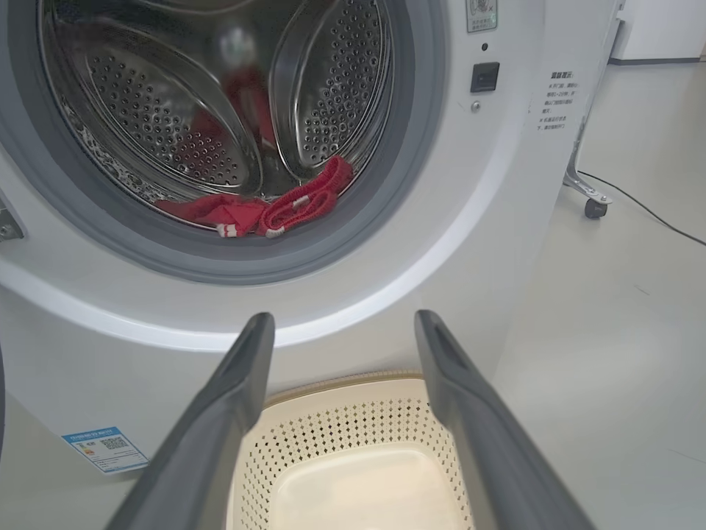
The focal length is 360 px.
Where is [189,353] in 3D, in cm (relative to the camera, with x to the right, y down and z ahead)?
(-16.0, 8.8, 34.6)

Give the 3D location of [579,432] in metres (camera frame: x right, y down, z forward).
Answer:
(0.315, 0.233, 0.508)

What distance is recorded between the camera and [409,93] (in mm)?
269

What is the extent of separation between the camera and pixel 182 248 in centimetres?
30.9

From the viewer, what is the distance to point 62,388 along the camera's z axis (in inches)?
13.12

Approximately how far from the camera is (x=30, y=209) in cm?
24.9

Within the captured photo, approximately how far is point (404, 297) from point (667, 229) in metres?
0.92

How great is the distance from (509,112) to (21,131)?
1.154ft

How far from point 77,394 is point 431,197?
1.300ft

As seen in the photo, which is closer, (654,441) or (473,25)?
(473,25)

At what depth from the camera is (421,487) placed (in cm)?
44.8

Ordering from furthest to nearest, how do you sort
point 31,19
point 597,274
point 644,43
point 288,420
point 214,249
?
point 644,43
point 597,274
point 288,420
point 214,249
point 31,19

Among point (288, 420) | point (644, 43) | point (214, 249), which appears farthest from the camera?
point (644, 43)

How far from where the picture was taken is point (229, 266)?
12.73 inches

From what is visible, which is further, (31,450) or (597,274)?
(597,274)

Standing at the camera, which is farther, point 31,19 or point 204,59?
point 204,59

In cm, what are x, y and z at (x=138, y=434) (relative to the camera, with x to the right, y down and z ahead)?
(-24.9, 19.8, 40.5)

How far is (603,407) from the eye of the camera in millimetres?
539

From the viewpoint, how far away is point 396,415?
0.46m

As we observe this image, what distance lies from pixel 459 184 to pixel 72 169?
1.021 feet

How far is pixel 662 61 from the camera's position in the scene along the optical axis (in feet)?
8.27

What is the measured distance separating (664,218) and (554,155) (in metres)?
0.92

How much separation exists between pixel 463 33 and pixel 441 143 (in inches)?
3.14
